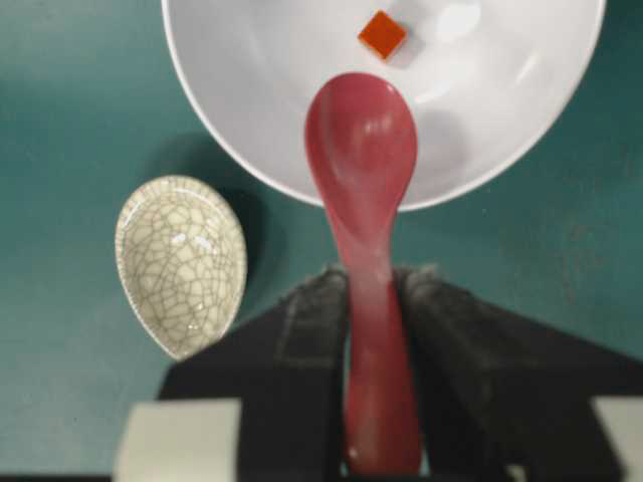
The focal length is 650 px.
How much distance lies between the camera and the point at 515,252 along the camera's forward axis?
0.30m

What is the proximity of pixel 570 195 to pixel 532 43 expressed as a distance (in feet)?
0.26

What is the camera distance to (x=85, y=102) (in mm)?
324

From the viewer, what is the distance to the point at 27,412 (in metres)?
0.36

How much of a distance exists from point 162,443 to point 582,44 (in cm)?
20.7

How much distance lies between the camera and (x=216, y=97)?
25.3 cm

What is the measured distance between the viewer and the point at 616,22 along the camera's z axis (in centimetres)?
28.0

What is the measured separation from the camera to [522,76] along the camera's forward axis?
0.25 meters

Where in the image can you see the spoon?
(362, 151)

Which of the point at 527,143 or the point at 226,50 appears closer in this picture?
the point at 527,143

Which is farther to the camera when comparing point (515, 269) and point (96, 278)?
point (96, 278)

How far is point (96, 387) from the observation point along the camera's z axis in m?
0.35

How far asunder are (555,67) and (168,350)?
21.1 cm

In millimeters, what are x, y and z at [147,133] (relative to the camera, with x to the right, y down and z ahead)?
(-84, -58, 322)

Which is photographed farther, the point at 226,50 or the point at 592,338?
the point at 592,338

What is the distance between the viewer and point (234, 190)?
1.051ft

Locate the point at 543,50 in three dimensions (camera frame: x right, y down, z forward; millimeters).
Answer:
(83, -74, 242)

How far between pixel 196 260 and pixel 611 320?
200 mm
